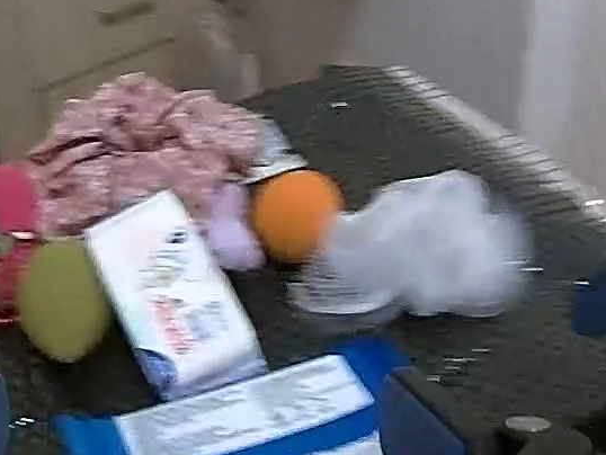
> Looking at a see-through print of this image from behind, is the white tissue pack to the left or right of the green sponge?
left
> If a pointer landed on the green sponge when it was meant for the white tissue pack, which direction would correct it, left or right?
right
